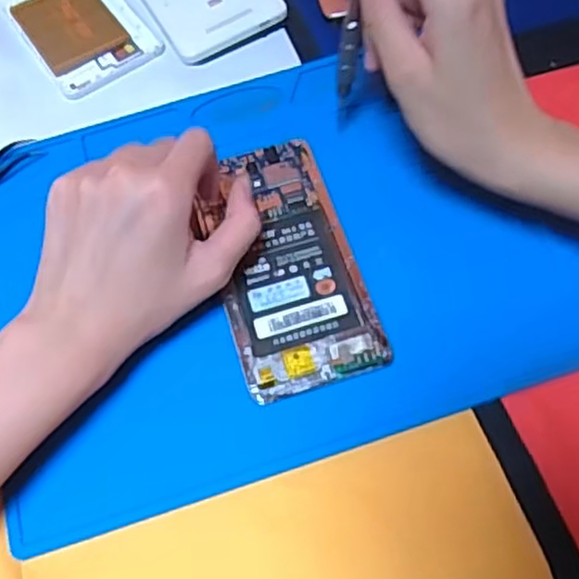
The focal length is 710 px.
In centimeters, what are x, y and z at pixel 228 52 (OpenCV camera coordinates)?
(-3.9, -15.0, 44.1)

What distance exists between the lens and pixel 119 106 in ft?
1.409

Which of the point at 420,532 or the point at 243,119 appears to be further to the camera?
the point at 243,119

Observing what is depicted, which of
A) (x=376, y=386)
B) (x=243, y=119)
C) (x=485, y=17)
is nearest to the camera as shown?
(x=485, y=17)

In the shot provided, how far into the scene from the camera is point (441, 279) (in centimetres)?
36.1

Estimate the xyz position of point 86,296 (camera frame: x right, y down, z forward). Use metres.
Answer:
(-0.088, 0.003, 0.307)

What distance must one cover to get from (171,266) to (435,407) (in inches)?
5.45

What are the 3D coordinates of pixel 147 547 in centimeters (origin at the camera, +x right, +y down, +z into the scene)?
(-6.1, 11.0, 30.9)

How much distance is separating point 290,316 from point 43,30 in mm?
267

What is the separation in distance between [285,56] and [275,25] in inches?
0.89

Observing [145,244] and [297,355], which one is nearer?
[145,244]

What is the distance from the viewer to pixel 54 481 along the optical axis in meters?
0.324

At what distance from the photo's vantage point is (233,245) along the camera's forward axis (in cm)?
33.2

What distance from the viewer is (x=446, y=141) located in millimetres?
324

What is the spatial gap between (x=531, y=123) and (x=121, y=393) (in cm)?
22.8

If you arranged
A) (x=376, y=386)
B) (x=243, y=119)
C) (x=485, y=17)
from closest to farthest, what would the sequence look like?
1. (x=485, y=17)
2. (x=376, y=386)
3. (x=243, y=119)

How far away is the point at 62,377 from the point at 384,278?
0.164 m

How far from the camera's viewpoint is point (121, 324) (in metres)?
0.313

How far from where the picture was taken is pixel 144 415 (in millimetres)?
336

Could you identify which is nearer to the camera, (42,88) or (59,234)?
(59,234)

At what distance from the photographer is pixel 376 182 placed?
1.266 ft

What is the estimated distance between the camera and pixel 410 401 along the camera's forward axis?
33.6cm

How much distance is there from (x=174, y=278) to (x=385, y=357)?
107 mm
